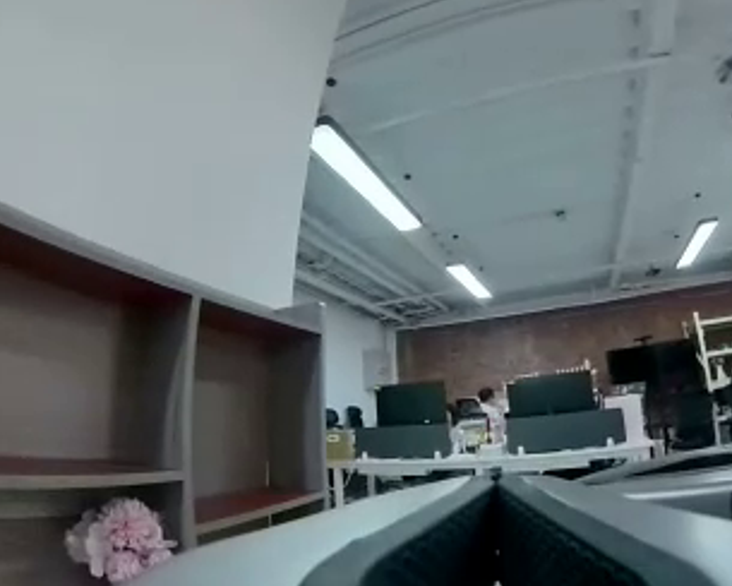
(1) What depth does the camera see the point at (579, 272) at (feet)? A rough figure will do. Number only.
Solution: 13
(2) Does the point at (668, 368) lie beyond 7 ft of the camera? Return a boolean.
Solution: true
(3) If you stretched a string from the point at (613, 327) straight to the point at (466, 116), how long would it be (feet)? A rough figure will do. Number only.
Solution: 11
